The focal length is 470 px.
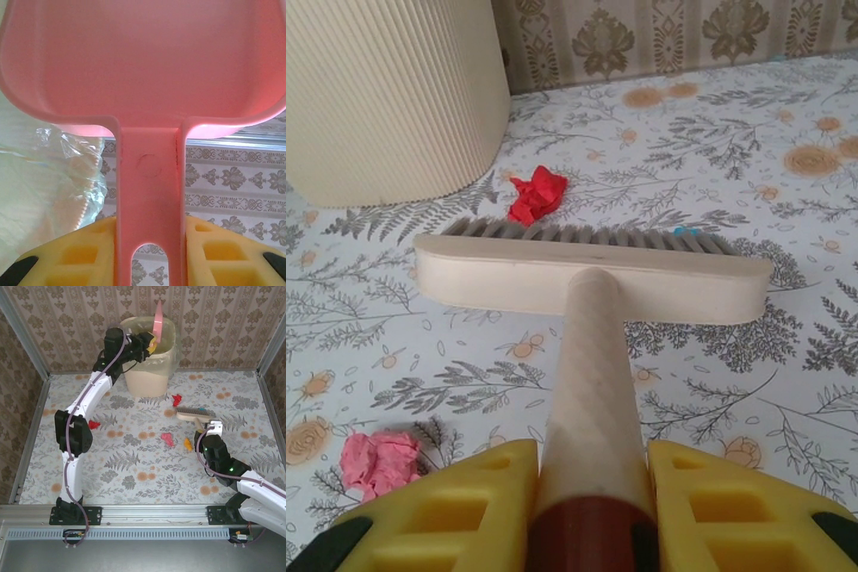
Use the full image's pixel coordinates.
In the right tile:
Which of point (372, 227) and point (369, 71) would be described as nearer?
point (369, 71)

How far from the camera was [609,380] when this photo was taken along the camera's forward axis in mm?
108

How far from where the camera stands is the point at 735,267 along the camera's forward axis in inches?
7.62

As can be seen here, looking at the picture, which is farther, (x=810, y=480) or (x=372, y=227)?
(x=372, y=227)

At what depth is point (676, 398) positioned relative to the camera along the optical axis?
256 mm

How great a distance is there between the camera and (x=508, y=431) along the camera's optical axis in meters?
0.261

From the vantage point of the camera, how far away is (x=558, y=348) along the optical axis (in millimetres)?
291

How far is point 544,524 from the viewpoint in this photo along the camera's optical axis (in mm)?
75

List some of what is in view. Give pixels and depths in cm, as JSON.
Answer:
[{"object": "brush", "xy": [594, 277], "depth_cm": 17.8}]

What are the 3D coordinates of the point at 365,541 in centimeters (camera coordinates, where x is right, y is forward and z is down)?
(-2.7, 6.1, 3.3)

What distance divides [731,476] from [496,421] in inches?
8.21

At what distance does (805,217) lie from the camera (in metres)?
0.326

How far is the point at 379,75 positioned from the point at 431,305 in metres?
0.162

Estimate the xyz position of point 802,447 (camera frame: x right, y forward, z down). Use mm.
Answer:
(115, 227, 81)

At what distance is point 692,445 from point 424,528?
0.191m

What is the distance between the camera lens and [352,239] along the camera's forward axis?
1.302 feet

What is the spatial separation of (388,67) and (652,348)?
0.258 meters

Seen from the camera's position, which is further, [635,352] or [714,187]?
[714,187]
